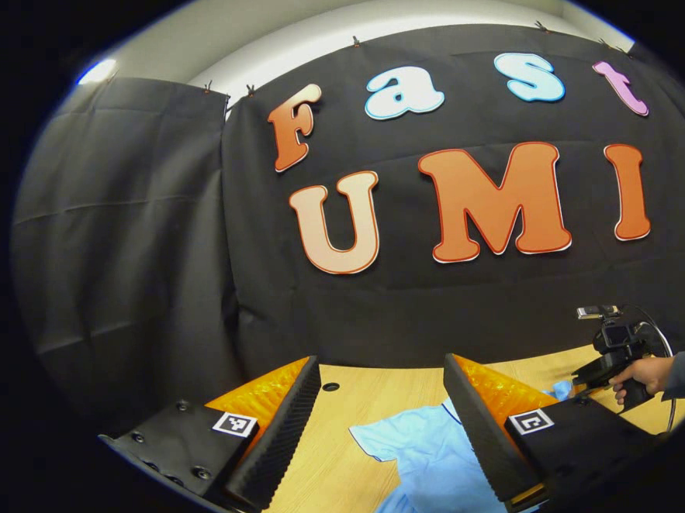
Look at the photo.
In this image, the depth of the spot at pixel (309, 204) is roughly 75cm.
Relative to the camera, the spot at pixel (382, 247) sits at a depth of 66cm.
The estimated depth of the spot at pixel (440, 79) from the camera is 49cm.
The real-world distance between the spot at pixel (373, 239) and the spot at pixel (404, 306) is approximately 23cm.
Seen from the camera, the spot at pixel (404, 306) lies at a depth of 67cm.
